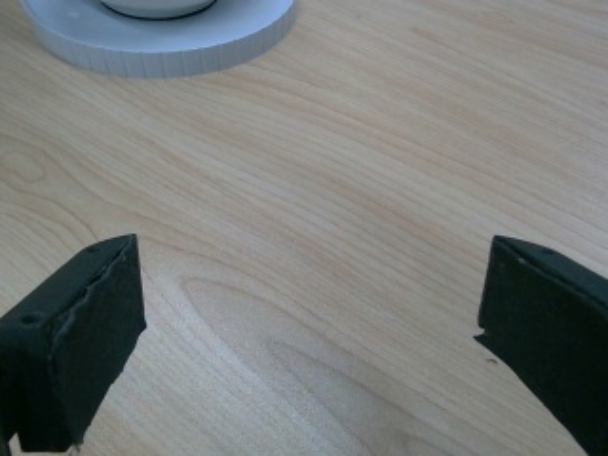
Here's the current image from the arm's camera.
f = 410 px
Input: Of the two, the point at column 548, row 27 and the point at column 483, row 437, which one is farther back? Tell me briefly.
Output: The point at column 548, row 27 lies farther out.
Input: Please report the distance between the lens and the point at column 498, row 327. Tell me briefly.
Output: It's roughly 3.5 inches from the lens.
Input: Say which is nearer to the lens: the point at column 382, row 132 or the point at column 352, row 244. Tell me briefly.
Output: The point at column 352, row 244, I think.
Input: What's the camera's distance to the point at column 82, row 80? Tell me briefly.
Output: Its depth is about 8.2 inches.
